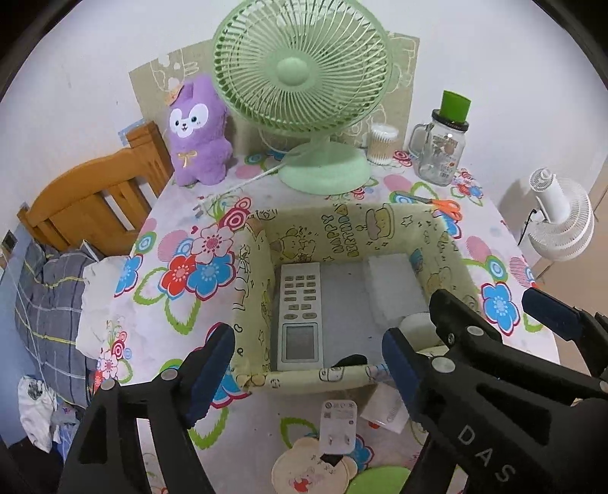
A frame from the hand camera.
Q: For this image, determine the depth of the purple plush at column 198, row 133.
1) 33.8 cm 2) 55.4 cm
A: 1
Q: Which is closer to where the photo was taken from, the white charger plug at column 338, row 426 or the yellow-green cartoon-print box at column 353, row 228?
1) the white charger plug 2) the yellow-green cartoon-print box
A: 1
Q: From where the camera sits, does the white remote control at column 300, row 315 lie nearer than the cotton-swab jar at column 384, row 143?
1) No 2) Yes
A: 2
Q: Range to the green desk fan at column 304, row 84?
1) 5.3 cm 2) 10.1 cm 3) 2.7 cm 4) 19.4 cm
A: 4
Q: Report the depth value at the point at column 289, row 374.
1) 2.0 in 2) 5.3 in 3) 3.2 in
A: 2
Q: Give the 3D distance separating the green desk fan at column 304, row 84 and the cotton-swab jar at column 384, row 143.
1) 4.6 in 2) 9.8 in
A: 2
